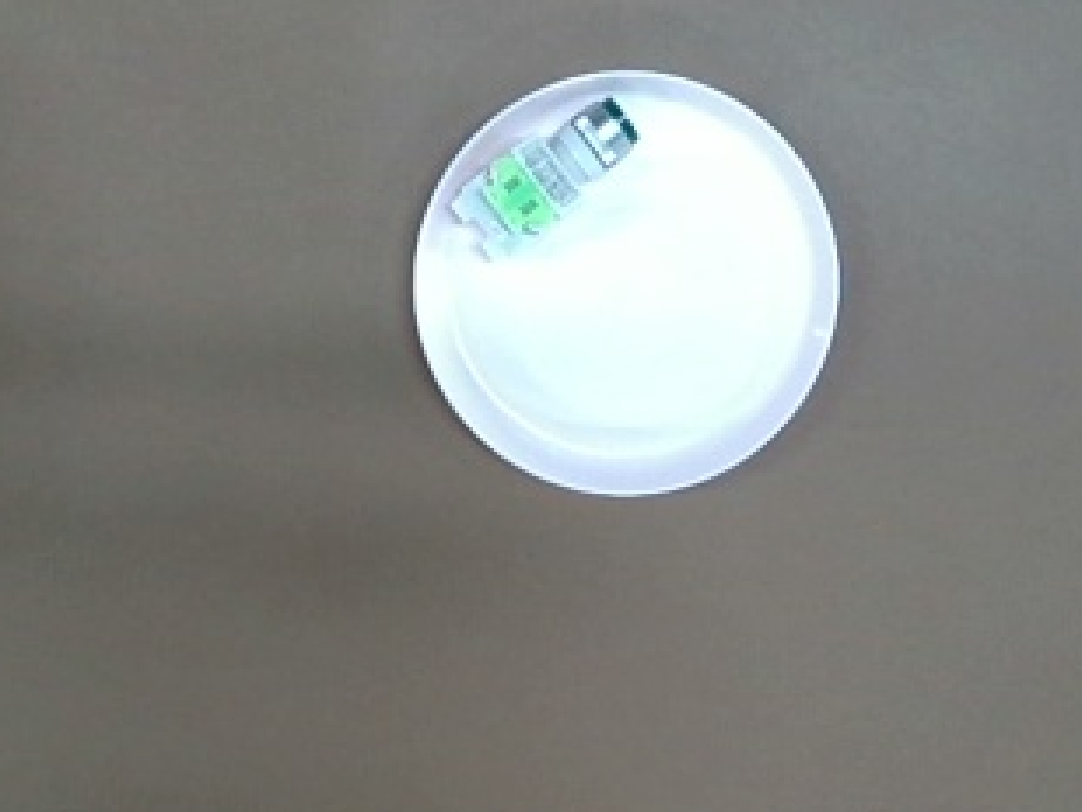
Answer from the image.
Edge to edge, the plate seen at (632, 355) spans 18.5 centimetres.
